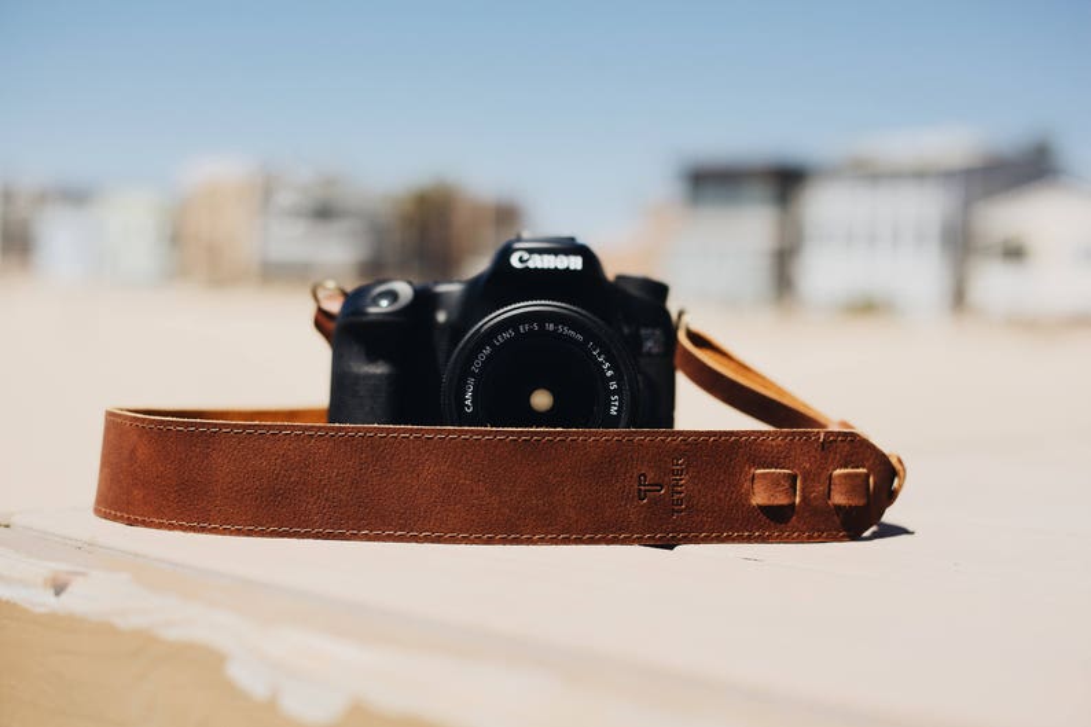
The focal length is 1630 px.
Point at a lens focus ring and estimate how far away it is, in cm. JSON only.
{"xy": [540, 371], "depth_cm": 62.0}
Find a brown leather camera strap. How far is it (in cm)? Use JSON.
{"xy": [502, 474], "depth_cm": 58.7}
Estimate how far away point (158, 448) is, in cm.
59.6
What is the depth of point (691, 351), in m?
0.678
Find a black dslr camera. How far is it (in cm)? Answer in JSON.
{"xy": [509, 345], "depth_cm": 61.5}
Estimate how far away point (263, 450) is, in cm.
58.6
